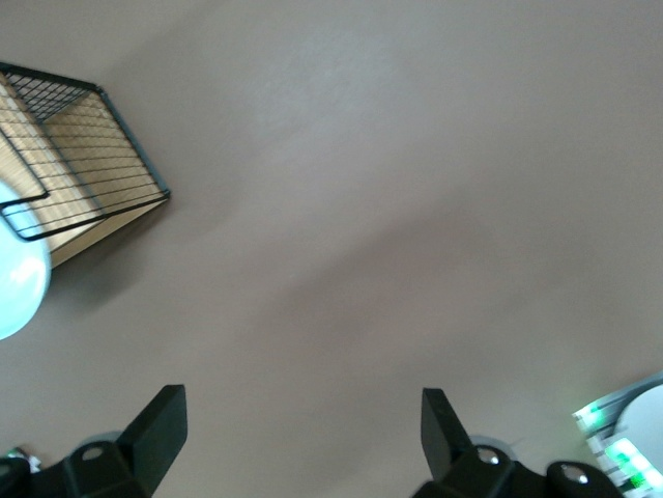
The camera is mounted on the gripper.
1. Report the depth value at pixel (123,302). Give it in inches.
22.7 inches
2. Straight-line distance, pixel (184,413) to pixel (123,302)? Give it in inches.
19.4 inches
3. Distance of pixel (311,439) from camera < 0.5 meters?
No
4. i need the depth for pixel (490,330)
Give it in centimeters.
56.4 centimeters
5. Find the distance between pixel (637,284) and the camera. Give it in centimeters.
53.7 centimeters
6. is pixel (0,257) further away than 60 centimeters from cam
No
